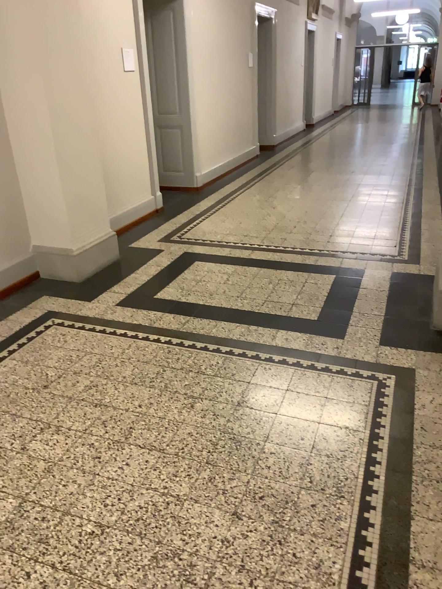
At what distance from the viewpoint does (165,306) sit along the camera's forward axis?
11.3ft

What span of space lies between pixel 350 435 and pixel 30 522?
1.35 meters

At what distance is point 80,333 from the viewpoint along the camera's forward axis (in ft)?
10.3

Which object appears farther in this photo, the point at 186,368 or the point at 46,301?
the point at 46,301

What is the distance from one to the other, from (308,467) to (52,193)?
273cm

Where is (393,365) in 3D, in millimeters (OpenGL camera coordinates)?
(938, -399, -2672)

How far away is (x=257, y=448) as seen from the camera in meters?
2.12

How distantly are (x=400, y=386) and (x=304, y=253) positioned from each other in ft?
6.64

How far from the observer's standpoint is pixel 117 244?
467 centimetres

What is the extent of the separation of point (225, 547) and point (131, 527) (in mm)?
352

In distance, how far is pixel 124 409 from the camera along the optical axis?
2395mm

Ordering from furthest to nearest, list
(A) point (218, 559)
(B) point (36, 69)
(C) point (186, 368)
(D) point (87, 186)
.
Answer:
(D) point (87, 186) > (B) point (36, 69) > (C) point (186, 368) > (A) point (218, 559)

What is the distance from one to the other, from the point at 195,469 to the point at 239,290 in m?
1.84

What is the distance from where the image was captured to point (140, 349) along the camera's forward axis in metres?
2.92

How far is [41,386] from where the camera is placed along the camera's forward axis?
2.60 metres

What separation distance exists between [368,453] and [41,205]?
9.63 feet

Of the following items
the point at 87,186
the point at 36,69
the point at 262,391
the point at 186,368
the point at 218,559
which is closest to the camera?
the point at 218,559

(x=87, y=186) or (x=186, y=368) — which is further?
(x=87, y=186)

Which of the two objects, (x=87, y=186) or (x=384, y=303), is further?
(x=87, y=186)

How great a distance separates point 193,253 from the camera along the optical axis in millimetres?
4422

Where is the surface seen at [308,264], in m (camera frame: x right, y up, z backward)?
(0.72, 0.24, -4.09)

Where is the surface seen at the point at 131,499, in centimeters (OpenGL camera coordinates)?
(-35, -80, -188)

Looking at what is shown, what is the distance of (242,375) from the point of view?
2650 millimetres
